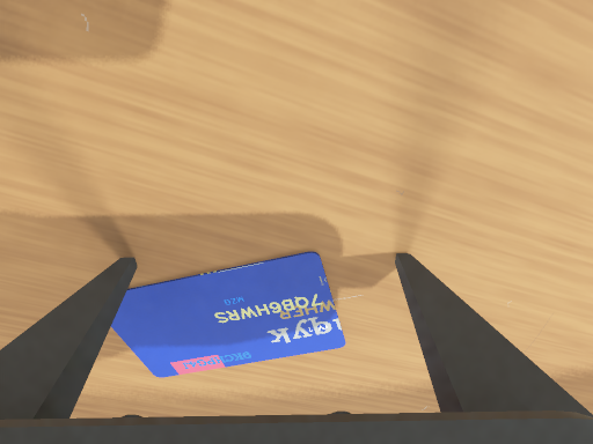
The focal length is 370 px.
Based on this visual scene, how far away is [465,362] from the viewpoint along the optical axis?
8.5 cm

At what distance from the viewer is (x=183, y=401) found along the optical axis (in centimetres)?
17.7

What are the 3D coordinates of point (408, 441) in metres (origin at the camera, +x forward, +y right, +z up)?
(0.051, 0.016, -0.031)

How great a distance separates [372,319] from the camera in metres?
0.143

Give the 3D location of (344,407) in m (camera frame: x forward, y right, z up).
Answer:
(0.182, 0.024, -0.093)

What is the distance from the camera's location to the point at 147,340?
0.483ft

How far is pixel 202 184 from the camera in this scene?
4.18 inches

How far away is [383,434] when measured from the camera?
52 mm

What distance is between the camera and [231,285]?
12.9 centimetres

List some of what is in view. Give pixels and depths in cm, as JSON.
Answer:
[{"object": "card", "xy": [231, 316], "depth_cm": 13.9}]

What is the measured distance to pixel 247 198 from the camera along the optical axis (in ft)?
0.358
